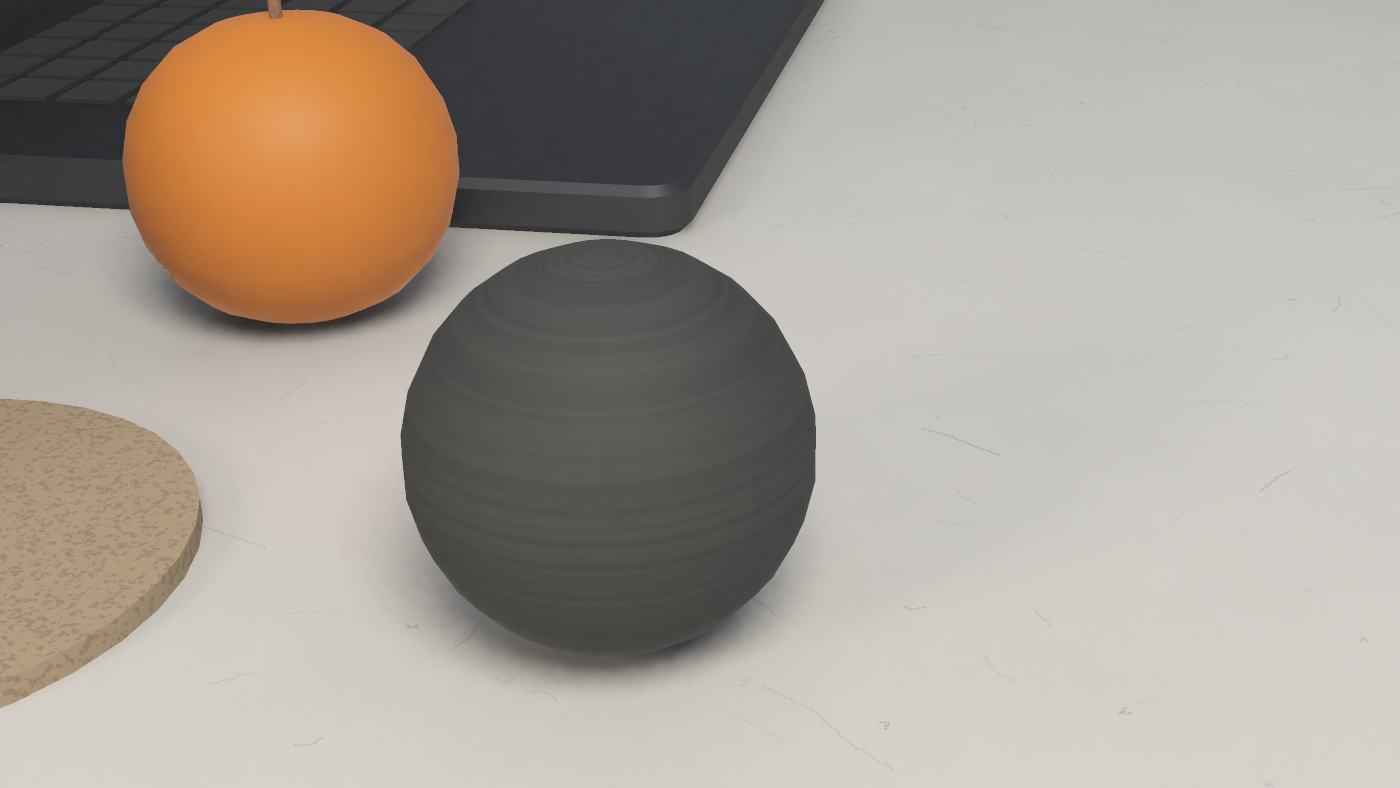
I'd like the distance from the camera to the point at (567, 549).
Answer: 9.1 inches
From this vantage point, how far off is the ball at pixel (609, 447)?
Answer: 8.9 inches
If you measured from the camera, would the point at (836, 517) or the point at (535, 611) be closer?
Answer: the point at (535, 611)
Say the depth of the point at (155, 293).
Answer: 15.2 inches
The point at (581, 212) is further than the point at (1034, 586) by how much?
Answer: 5.2 inches
Find the depth of the point at (289, 543).
Answer: 11.4 inches
Distance, the point at (567, 549) to the ball at pixel (609, 447)?
Answer: 0.6 inches
Could you tell me how far apart the point at (535, 611) and the point at (836, 517) really are?
Answer: 2.8 inches
